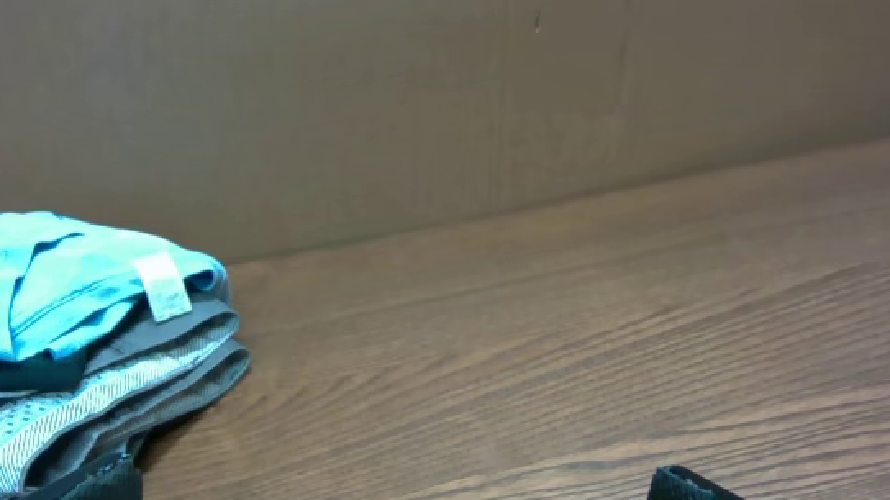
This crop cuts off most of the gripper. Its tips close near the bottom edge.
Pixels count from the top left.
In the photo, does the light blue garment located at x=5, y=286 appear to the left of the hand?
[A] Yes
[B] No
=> A
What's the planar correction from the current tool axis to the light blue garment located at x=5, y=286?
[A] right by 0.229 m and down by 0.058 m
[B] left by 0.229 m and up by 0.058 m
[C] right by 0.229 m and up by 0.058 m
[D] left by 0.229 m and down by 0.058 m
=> D
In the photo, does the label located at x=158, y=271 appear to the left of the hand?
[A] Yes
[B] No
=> A
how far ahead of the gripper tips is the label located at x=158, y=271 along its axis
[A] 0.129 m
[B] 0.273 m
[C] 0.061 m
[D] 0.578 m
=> B
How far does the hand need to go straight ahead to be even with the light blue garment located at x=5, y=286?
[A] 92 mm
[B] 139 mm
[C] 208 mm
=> C
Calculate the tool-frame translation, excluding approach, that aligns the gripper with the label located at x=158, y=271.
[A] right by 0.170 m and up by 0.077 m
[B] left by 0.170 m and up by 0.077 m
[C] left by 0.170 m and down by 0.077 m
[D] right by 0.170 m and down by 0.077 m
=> C
